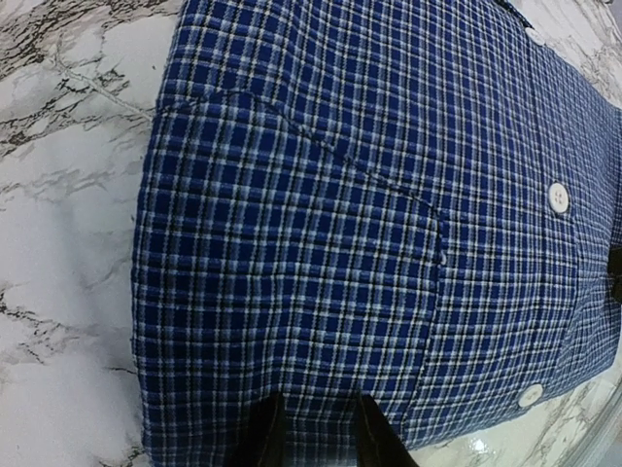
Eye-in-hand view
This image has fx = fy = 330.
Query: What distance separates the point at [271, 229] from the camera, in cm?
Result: about 9.1 centimetres
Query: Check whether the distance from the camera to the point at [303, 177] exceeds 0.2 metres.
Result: no
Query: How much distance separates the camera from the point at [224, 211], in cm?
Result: about 8.5 centimetres
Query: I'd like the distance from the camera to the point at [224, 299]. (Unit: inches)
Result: about 3.4 inches
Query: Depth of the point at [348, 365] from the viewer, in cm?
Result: about 9.8 centimetres
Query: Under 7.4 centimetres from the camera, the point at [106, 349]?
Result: no
